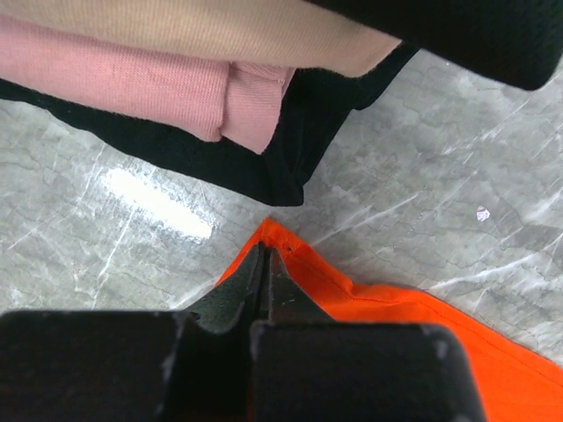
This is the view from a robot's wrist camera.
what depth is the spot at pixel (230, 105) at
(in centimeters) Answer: 9.2 centimeters.
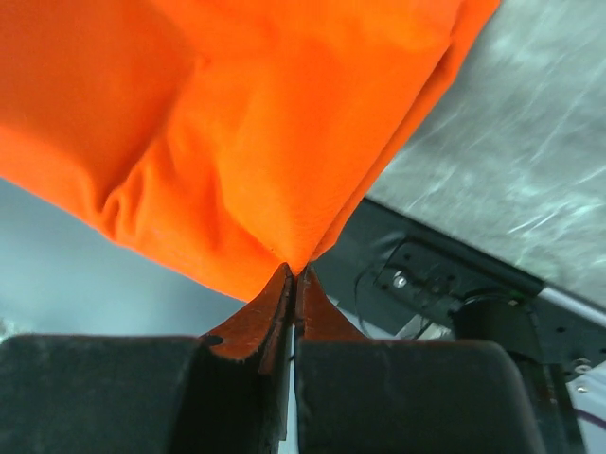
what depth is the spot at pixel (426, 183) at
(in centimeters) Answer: 27.8 centimeters.
